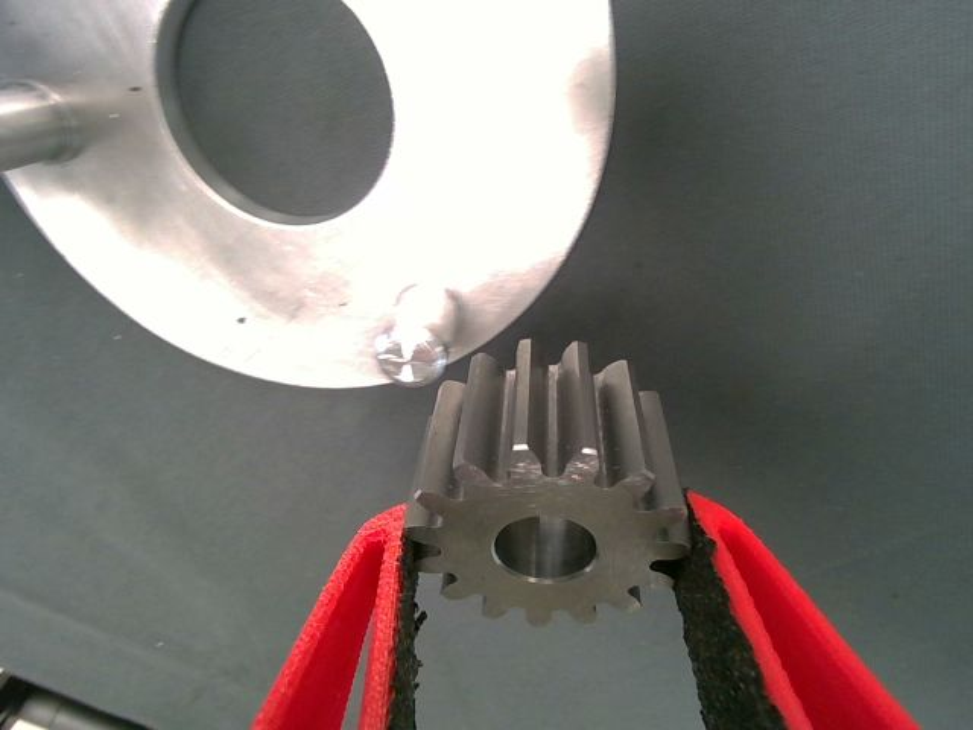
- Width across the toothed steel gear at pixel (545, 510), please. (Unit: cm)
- 3.7 cm
